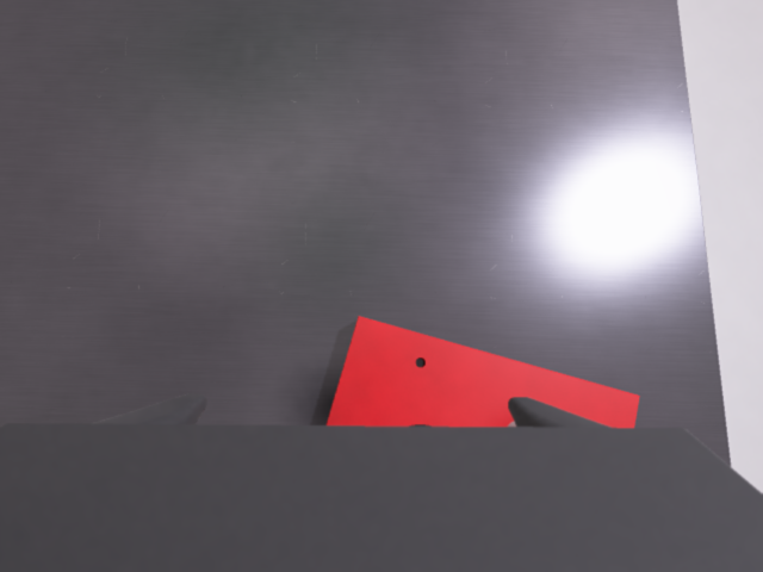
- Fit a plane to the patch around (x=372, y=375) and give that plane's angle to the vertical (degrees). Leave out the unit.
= 90
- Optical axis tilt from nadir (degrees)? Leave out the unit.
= 11
